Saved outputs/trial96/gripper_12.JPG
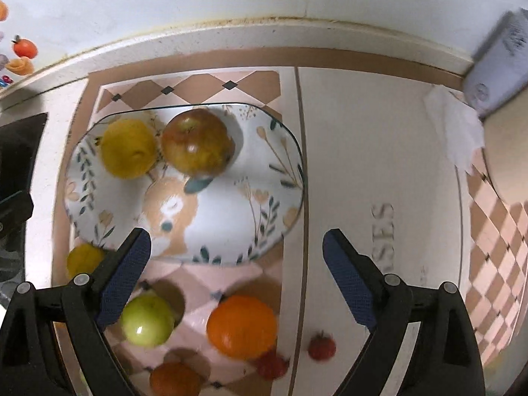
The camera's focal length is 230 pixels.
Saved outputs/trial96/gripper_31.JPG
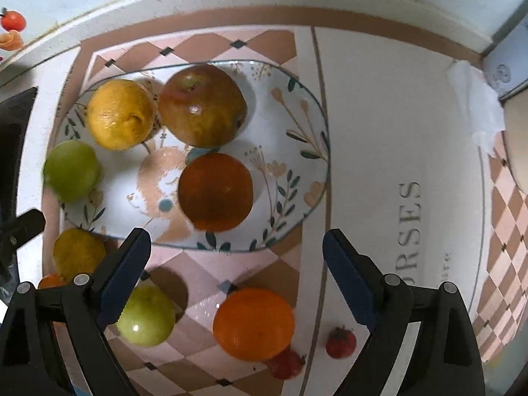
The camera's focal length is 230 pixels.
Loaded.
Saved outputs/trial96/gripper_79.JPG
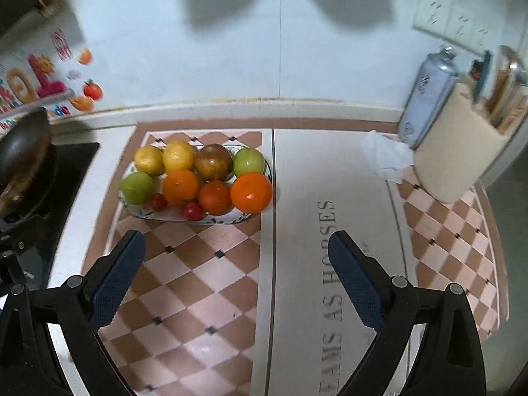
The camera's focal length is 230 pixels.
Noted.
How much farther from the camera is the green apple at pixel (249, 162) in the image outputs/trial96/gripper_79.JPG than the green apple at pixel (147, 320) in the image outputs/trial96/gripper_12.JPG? 19.5 centimetres.
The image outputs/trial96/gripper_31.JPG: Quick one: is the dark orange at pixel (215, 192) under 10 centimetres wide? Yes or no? Yes.
